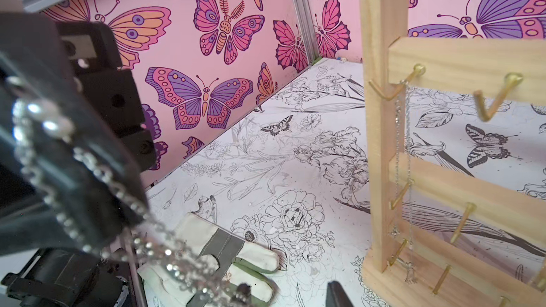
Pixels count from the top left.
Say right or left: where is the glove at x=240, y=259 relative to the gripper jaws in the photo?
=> left
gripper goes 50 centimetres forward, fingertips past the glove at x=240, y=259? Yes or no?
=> yes
